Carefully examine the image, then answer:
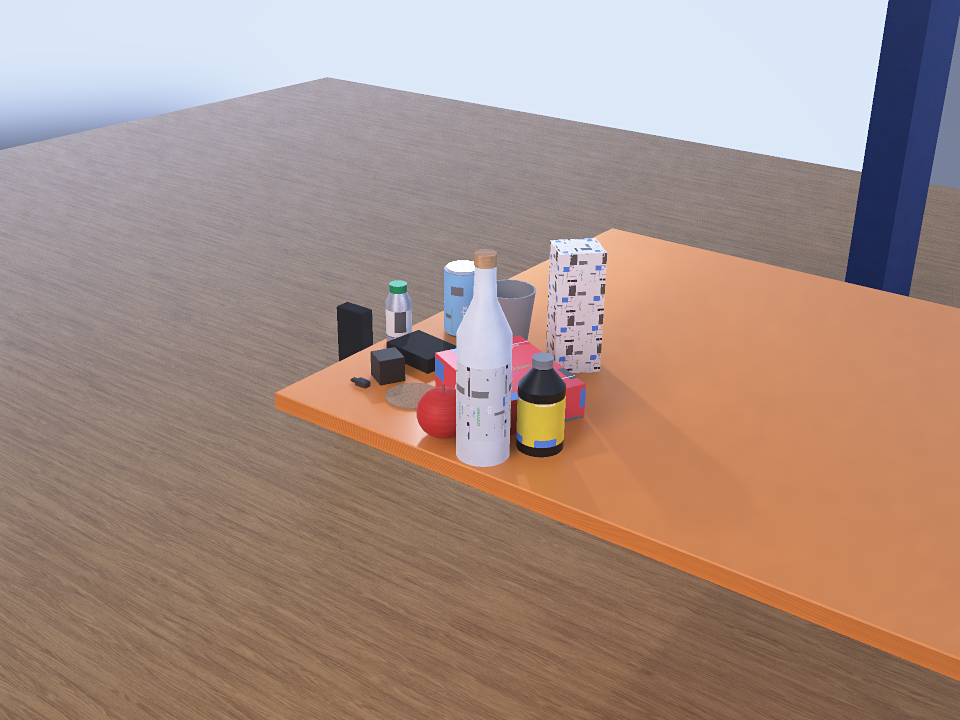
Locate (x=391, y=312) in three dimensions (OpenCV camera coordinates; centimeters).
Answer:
(-14.9, -8.0, 194.9)

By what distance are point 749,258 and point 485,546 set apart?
2332 millimetres

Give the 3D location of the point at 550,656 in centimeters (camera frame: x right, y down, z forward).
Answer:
(14.8, 62.4, 243.8)

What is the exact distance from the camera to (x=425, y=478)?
3090 mm

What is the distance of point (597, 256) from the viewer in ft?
5.924

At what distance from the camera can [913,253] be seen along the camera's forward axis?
4210mm

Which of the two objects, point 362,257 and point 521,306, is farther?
point 362,257

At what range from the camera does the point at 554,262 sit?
1.835 meters

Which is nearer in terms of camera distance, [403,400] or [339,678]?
[403,400]

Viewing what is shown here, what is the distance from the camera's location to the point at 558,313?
1.836 m

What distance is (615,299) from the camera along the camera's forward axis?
2181mm

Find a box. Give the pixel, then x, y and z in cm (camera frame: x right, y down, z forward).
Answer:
[420, 349], at (-9.8, -1.7, 190.3)

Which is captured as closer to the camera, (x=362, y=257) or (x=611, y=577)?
(x=611, y=577)

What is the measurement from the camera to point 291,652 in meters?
2.439

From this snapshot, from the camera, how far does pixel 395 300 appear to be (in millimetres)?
1942

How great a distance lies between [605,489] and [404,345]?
1.650 ft

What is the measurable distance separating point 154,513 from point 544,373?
1.643 metres

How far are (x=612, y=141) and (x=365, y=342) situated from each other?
335.0 centimetres
